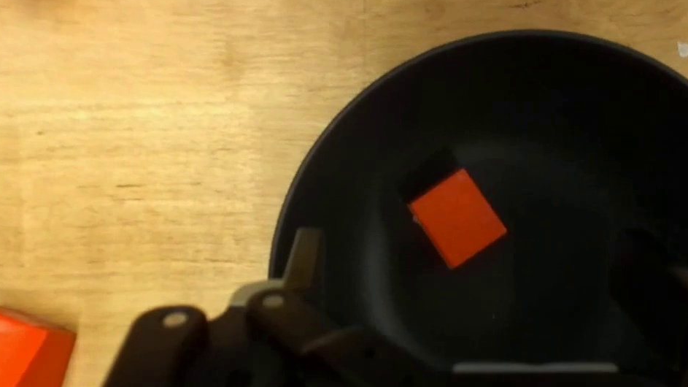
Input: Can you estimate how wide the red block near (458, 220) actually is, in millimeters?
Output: 28 millimeters
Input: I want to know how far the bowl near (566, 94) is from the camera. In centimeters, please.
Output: 20.0 centimeters
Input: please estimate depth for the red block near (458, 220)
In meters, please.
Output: 0.220 meters
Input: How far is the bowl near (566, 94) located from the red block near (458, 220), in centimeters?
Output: 6.4 centimeters
